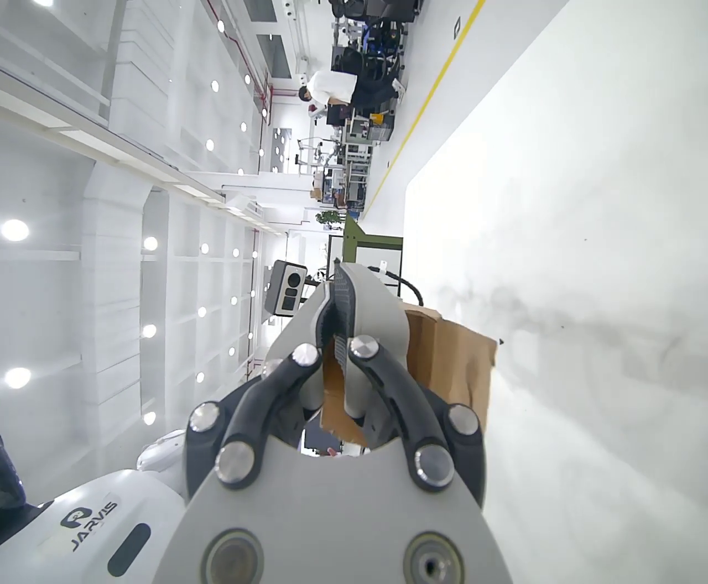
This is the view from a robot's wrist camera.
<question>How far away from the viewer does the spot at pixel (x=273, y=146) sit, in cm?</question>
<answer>621.8cm.</answer>
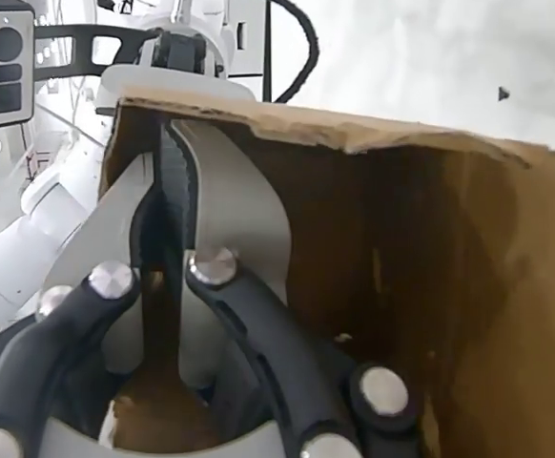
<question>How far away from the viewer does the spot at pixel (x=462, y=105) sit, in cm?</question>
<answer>28.2cm.</answer>
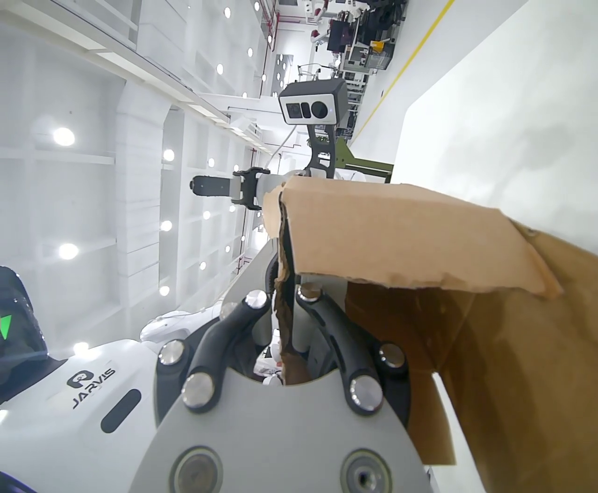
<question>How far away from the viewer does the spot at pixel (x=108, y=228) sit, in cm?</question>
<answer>376.5cm.</answer>
